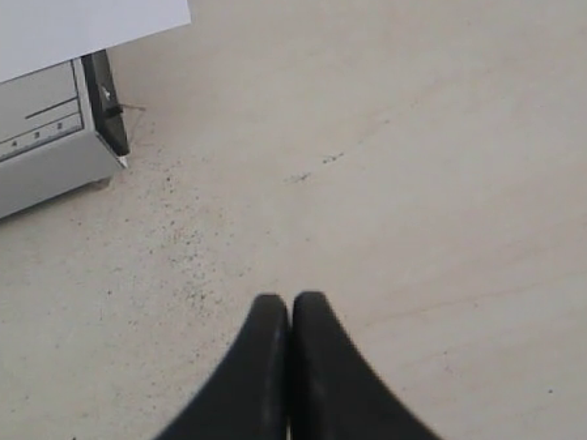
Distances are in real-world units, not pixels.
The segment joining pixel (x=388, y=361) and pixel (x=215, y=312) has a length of 69 mm.
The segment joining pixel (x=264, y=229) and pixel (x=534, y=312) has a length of 106 mm.
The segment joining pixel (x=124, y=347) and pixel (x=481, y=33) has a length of 203 mm.
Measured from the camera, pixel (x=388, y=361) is 231 mm away.
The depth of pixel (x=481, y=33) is 285 mm.
